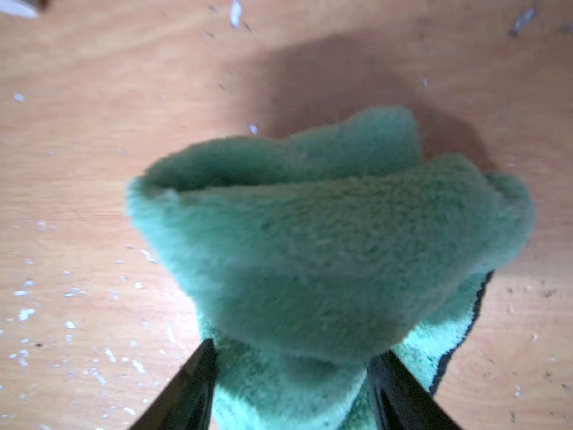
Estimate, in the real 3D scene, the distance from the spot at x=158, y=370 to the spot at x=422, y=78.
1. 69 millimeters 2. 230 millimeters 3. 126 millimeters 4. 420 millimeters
2
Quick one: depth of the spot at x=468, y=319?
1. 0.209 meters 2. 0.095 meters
2
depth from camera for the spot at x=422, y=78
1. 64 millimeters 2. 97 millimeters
2
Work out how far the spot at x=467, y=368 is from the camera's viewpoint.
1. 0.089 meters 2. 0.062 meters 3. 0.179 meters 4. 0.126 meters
4
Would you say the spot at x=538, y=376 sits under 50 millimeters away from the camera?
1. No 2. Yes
1
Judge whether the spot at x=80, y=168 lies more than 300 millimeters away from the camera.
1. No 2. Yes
1
